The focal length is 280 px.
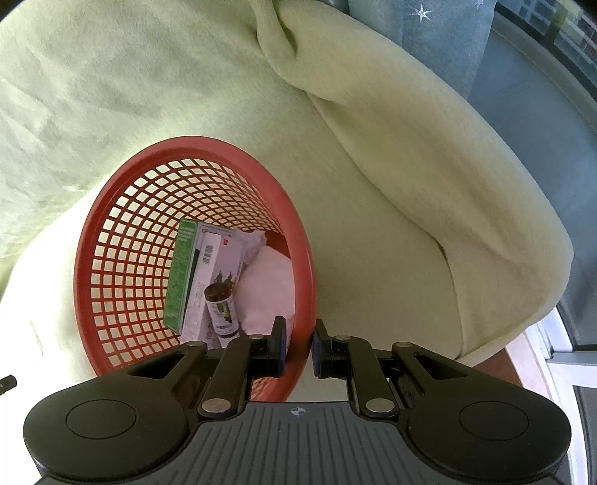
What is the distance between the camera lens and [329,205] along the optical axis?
30.8 centimetres

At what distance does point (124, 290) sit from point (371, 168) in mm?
282

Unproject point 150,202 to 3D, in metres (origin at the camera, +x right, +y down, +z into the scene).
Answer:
(-0.122, -0.047, 0.201)

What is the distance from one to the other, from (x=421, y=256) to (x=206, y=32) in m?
0.38

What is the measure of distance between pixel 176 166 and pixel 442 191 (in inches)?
9.15

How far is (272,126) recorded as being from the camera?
332mm

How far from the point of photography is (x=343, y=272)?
0.963 ft

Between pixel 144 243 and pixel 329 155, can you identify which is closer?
pixel 144 243

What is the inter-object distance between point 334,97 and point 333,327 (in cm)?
25.3

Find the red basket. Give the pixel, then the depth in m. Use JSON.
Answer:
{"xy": [111, 283], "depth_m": 0.198}

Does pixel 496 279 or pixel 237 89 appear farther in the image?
pixel 237 89

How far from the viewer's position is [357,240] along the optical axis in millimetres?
298

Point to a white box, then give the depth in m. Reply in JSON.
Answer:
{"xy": [207, 280], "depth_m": 0.233}

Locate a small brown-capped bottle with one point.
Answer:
(220,309)

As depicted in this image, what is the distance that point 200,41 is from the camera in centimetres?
25.2

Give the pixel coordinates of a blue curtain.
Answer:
[421, 33]

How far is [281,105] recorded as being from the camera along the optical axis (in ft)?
1.09

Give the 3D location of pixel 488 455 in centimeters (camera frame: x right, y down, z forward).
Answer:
(3.7, 3.8, 3.4)

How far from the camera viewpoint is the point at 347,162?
31.5 cm

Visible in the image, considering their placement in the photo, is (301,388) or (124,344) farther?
(301,388)

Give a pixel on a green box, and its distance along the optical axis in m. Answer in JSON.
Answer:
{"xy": [182, 272], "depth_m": 0.237}

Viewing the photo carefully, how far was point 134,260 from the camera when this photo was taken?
0.723 ft
